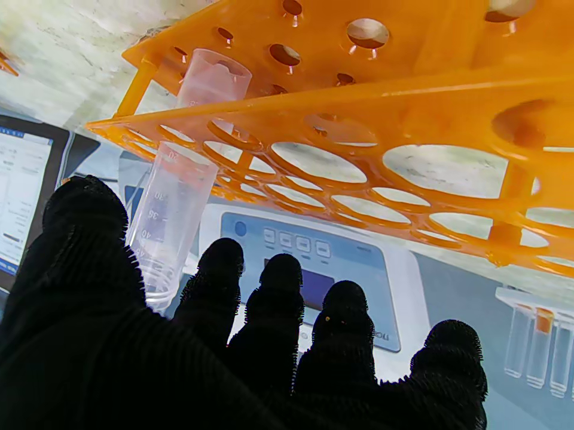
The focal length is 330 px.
what depth is the spot at pixel (309, 18) at
I need it in millimetres. Roughly is fine. Answer in a sentence.
The spot at pixel (309, 18) sits about 109 mm away.
How much farther from the viewer is the spot at pixel (331, 229) than the spot at pixel (267, 92)? I need it in millimetres. Roughly is fine. Tell me briefly.
By about 494 mm.
What's the depth to the spot at pixel (335, 60)? I need it in millimetres. Roughly is fine. Answer in a sentence.
The spot at pixel (335, 60) sits about 123 mm away.
What is the distance between the camera and the spot at pixel (518, 347)? I need it in millimetres. Roughly is fine. Tell me briefly.
Close to 592 mm.
Based on this photo, what's the distance between the spot at pixel (518, 347) and the spot at pixel (335, 60)? I need it in millimetres. Roughly is fine. Tell me briefly.
~660 mm
